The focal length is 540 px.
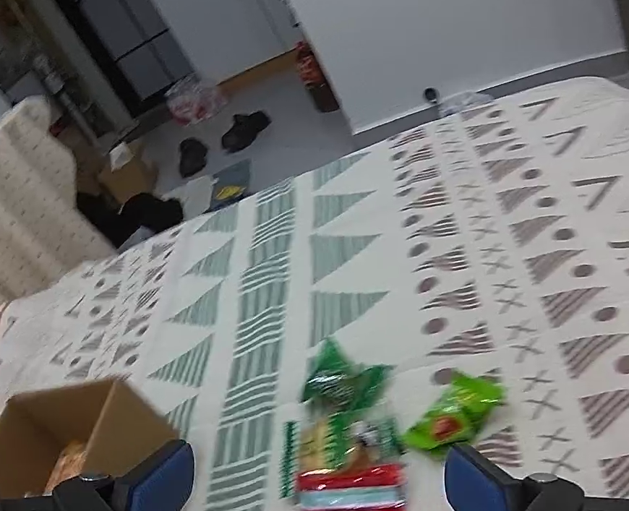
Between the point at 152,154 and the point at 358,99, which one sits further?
the point at 152,154

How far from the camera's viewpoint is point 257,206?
684mm

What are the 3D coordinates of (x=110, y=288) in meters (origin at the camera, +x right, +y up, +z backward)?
(-0.285, -0.041, -0.717)

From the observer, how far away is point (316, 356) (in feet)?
1.41

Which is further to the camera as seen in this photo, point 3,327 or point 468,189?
point 3,327

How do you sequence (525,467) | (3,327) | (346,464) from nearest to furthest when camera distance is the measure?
(525,467)
(346,464)
(3,327)

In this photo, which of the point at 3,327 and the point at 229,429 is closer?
the point at 229,429

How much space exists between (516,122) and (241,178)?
1.43 meters

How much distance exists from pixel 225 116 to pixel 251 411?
2.27 metres

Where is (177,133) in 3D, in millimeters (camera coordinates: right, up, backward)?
(-697, 637, -2667)

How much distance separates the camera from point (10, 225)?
3.104ft

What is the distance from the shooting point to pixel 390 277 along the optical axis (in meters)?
0.46

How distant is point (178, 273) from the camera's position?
65.4cm

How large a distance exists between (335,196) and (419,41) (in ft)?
3.42

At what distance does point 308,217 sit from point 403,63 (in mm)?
1065

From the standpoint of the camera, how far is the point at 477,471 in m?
0.10

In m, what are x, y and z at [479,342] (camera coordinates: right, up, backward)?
(0.118, -0.060, -0.368)

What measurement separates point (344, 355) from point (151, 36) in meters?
3.24

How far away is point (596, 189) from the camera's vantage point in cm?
41.7

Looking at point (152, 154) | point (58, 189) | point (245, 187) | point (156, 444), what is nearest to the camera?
point (156, 444)

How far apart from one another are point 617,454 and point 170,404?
1.221ft

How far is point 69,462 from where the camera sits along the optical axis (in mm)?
378

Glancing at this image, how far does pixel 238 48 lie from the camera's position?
265.4cm
